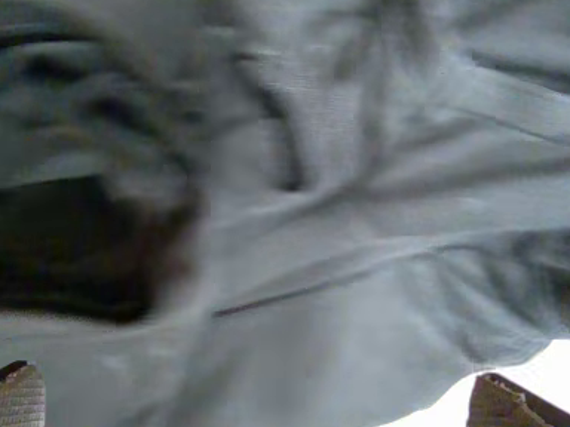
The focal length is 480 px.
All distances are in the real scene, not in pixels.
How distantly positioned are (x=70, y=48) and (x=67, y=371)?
0.116 metres

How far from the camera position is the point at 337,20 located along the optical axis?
6.64 inches

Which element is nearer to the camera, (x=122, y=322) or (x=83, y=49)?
(x=83, y=49)

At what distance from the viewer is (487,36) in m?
0.165

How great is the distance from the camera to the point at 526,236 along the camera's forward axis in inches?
7.26

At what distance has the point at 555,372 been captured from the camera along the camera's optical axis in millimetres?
251

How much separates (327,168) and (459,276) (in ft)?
0.237

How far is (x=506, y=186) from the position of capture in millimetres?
157

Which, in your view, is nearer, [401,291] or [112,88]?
[112,88]

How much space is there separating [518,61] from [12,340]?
0.199 metres

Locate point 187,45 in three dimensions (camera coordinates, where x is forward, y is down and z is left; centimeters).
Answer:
(15.9, -5.6, 3.2)

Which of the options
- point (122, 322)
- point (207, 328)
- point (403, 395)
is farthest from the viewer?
point (403, 395)

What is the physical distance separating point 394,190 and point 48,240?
0.394ft

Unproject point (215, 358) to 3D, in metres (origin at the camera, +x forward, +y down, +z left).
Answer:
(0.197, 0.060, 0.029)

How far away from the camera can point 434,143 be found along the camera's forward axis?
16.4 centimetres

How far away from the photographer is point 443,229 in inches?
6.39

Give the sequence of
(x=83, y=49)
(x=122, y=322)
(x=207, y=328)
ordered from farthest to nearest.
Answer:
1. (x=207, y=328)
2. (x=122, y=322)
3. (x=83, y=49)

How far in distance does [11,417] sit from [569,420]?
9.1 centimetres

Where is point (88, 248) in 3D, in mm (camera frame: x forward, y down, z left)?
(166, 12, 69)

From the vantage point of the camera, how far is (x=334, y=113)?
6.50 inches

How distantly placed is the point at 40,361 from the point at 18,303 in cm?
2.5

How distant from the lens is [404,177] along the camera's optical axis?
0.164m

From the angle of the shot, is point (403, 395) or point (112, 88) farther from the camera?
point (403, 395)
